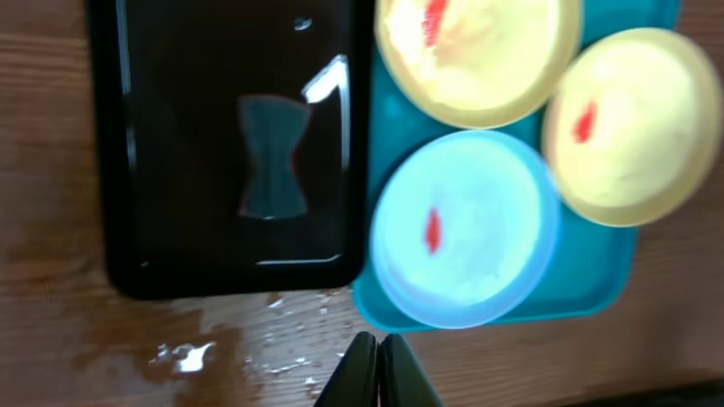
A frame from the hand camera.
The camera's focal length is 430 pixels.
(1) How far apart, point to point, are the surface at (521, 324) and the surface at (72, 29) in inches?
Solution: Close to 18.4 inches.
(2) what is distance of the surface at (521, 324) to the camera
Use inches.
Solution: Somewhere near 17.3 inches.
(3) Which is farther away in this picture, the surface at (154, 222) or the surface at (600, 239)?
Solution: That's the surface at (600, 239).
